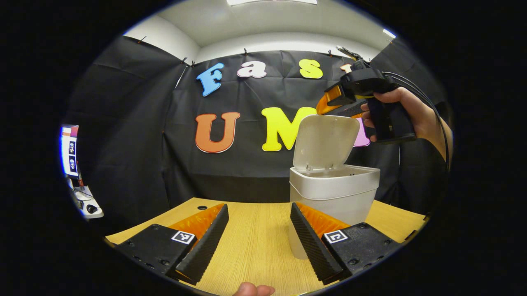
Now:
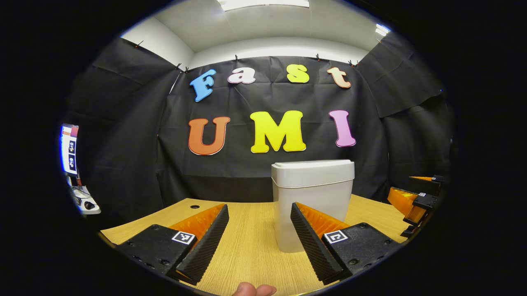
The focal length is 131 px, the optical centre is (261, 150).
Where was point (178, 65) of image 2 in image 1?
[183, 60]
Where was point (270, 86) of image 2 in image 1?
[282, 80]
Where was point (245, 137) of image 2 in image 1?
[256, 134]
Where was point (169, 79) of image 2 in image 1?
[175, 74]
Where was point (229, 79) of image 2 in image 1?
[239, 72]
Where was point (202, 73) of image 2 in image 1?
[210, 67]
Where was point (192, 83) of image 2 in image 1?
[198, 77]
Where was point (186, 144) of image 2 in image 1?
[193, 141]
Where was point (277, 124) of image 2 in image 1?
[290, 121]
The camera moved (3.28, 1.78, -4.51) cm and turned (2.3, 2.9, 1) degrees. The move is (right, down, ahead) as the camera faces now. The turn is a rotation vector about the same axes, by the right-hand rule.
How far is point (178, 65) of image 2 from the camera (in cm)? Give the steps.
In image 1: (183, 60)
Lens distortion: too large to triangulate
Depth by eye ≈ 80.4 cm
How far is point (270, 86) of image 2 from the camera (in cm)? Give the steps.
In image 1: (282, 80)
Lens distortion: too large to triangulate
Depth by eye ≈ 85.4 cm
